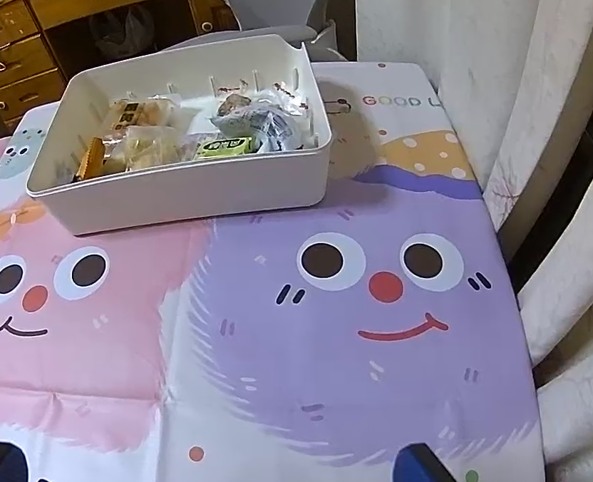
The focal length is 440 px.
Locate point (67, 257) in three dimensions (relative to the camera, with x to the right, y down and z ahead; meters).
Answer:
(-0.252, 0.012, 0.436)

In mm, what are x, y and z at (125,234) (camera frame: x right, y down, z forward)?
(-184, -11, 449)

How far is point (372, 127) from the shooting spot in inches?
21.16

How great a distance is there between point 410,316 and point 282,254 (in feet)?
0.446

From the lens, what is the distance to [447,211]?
0.454 metres

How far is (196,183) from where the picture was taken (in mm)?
404

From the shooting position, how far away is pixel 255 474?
30.1 cm

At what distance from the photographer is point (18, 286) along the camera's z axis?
0.417 meters

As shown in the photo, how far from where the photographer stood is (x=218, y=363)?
0.358 meters

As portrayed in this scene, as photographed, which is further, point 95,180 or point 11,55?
point 11,55

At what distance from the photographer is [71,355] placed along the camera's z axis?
1.196ft

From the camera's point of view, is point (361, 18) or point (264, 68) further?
point (361, 18)

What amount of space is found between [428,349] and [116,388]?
0.278 metres

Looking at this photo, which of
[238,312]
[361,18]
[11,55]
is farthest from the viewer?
[11,55]

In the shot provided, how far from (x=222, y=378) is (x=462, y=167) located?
362mm

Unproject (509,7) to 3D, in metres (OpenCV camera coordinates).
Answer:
(0.202, -0.218, 0.323)

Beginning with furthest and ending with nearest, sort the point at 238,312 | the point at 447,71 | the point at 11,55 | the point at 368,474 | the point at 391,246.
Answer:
the point at 11,55 > the point at 447,71 > the point at 391,246 > the point at 238,312 > the point at 368,474

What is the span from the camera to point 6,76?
1.218 meters

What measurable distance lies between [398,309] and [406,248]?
0.070 m

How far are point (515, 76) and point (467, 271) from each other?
0.646 feet

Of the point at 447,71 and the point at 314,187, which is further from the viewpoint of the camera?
the point at 447,71

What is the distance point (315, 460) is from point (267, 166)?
256 millimetres

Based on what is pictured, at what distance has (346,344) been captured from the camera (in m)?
0.366
